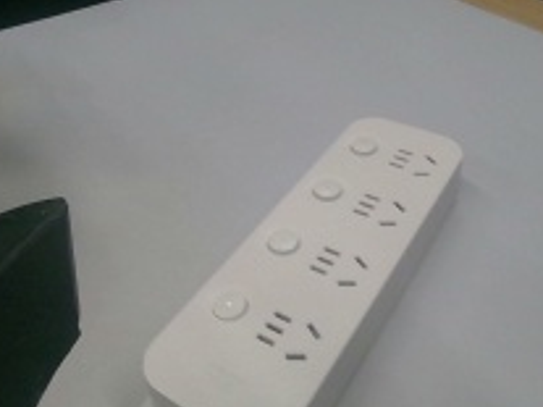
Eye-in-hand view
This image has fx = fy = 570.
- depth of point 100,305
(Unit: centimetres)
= 28.6
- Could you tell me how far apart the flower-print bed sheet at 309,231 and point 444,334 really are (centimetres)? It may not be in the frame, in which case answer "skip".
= skip
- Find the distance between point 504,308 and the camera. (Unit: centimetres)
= 27.7
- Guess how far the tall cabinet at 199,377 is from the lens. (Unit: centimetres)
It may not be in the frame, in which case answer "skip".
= skip
